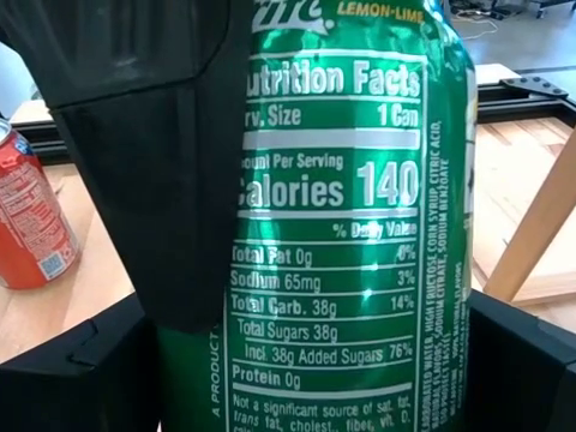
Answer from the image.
Q1. Need depth of the spot at (10,216) from the camera. Tell me briefly.
A1. The distance from the camera to the spot at (10,216) is 10.0in.

Q2. Need depth of the spot at (17,265) from the camera. Tell me briefly.
A2. The distance from the camera to the spot at (17,265) is 10.9in.

Q3. Need depth of the spot at (130,318) from the camera. Tell me briefly.
A3. The distance from the camera to the spot at (130,318) is 2.9in.

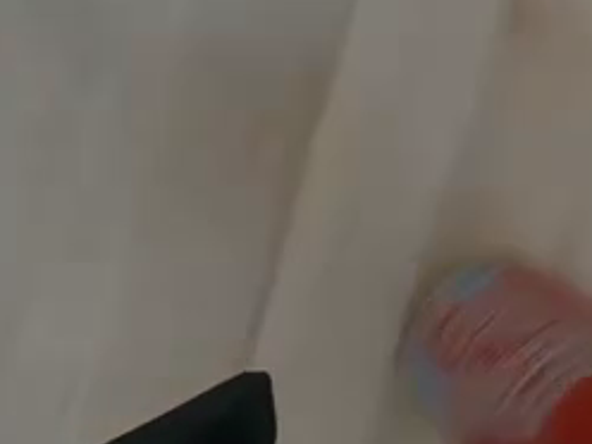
Q4. Need depth of the spot at (375,65) from the camera. Tell me briefly.
A4. The distance from the camera to the spot at (375,65) is 10.0in.

Q5. Need depth of the spot at (383,273) from the camera. Tell me briefly.
A5. The distance from the camera to the spot at (383,273) is 10.5in.

Q6. Need depth of the spot at (34,313) from the camera. Tell me briefly.
A6. The distance from the camera to the spot at (34,313) is 10.0in.

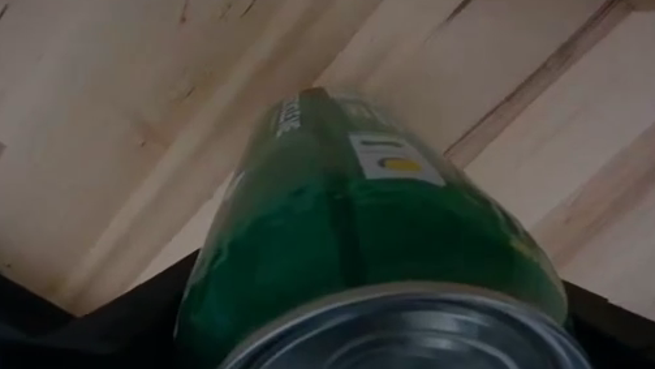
Q7. Need depth of the spot at (120,275) from the camera. Tell me briefly.
A7. The distance from the camera to the spot at (120,275) is 7.1in.

Q8. Need depth of the spot at (90,213) from the camera. Tell me briefly.
A8. The distance from the camera to the spot at (90,213) is 6.6in.

Q9. Need depth of the spot at (237,110) from the camera. Tell me briefly.
A9. The distance from the camera to the spot at (237,110) is 6.2in.

